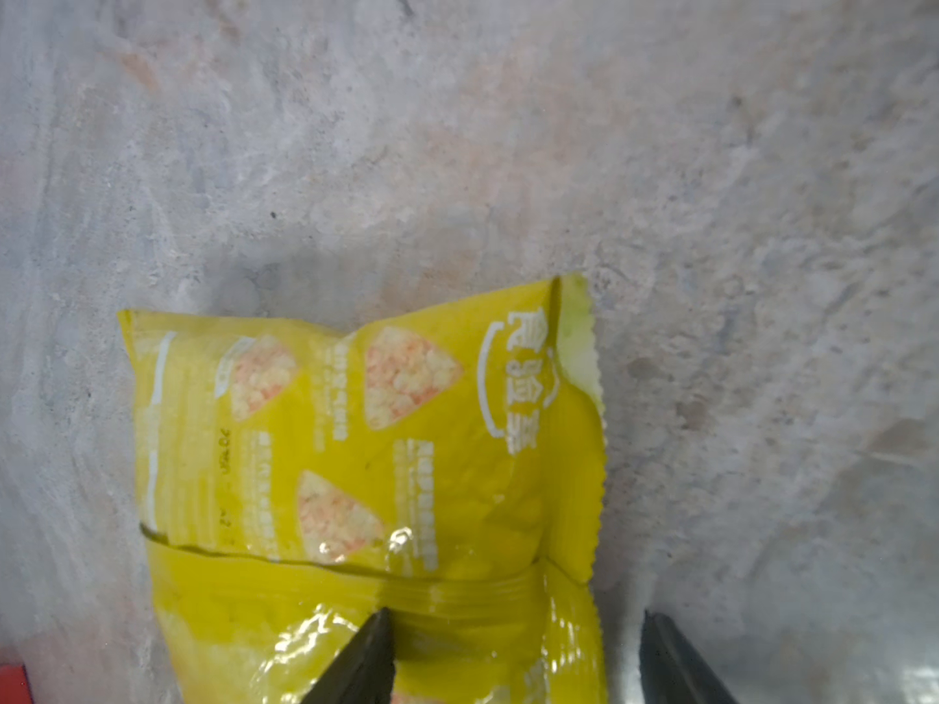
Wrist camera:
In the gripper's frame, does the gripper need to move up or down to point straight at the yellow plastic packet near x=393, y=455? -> Up.
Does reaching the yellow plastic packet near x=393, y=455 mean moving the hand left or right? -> Left.
